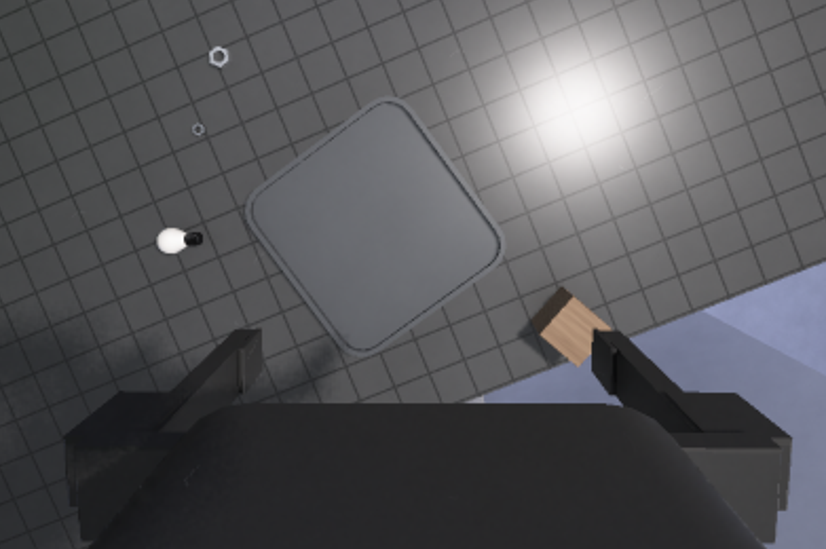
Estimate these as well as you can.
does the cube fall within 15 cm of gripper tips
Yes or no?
No
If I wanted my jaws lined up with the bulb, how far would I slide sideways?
21.8 cm left
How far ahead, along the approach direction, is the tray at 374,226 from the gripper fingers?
About 30.8 cm
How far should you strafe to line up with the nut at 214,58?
18.8 cm left
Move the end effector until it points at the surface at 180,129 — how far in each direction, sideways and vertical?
22.2 cm left, then 7.8 cm up
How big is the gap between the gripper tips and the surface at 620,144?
About 35.9 cm
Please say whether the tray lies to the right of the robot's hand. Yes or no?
No
